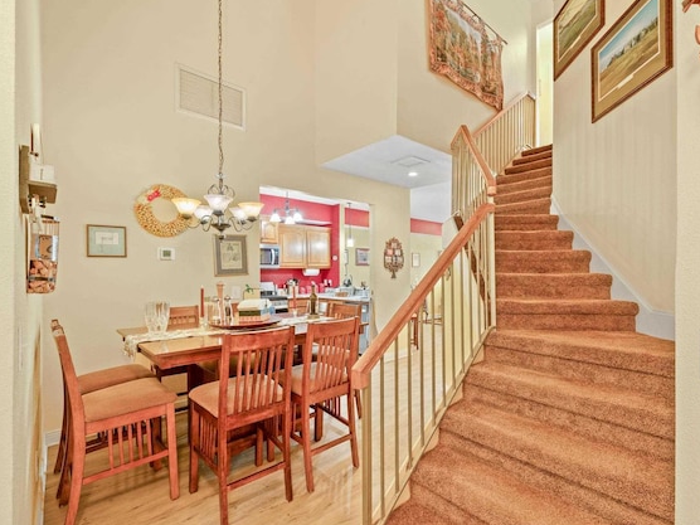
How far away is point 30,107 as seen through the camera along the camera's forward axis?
1.62 metres

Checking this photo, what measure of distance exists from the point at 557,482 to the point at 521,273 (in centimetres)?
173

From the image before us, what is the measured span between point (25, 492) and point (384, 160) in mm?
3984

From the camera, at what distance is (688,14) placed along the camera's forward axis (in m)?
0.85

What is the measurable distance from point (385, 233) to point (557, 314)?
125 inches

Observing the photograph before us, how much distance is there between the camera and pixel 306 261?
7556mm

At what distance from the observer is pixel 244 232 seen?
3966 mm

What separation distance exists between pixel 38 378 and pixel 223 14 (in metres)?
3.70

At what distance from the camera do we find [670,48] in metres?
2.01

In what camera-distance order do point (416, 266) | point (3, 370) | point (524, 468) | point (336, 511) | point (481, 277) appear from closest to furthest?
point (3, 370)
point (524, 468)
point (336, 511)
point (481, 277)
point (416, 266)

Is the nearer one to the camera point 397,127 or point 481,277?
point 481,277

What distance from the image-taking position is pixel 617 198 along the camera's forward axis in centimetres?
258

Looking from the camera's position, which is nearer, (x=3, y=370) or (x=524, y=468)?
(x=3, y=370)

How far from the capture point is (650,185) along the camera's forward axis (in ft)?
7.38

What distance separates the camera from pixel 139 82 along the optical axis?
334cm

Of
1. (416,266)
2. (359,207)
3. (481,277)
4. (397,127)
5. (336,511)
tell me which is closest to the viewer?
(336,511)

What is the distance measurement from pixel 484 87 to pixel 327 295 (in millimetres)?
4593

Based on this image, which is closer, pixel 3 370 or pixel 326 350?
pixel 3 370

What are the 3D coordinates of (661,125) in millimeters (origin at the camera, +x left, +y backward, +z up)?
(-2004, -2126, 883)

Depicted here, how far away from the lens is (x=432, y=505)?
1.78 metres

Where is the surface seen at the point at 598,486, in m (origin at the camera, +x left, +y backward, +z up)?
(-1.06, -1.43, -0.95)

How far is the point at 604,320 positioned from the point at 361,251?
651cm

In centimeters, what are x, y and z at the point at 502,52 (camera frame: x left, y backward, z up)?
(-230, -509, 315)
